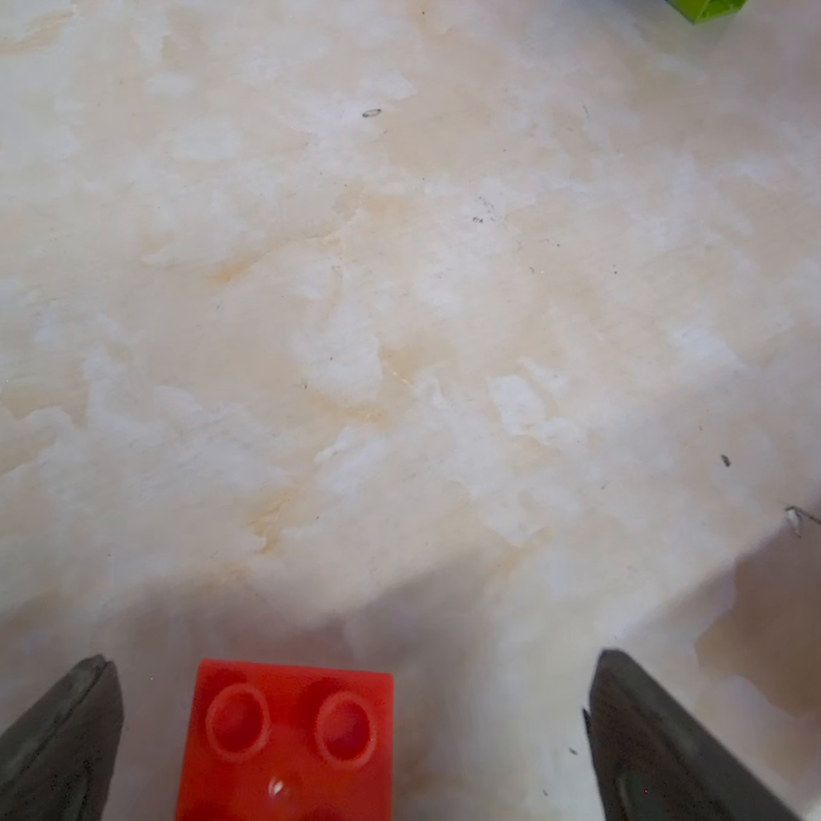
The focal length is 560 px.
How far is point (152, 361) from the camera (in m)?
0.15
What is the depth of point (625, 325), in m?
0.17
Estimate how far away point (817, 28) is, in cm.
26.4
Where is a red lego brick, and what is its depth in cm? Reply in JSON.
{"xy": [286, 780], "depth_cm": 8.4}
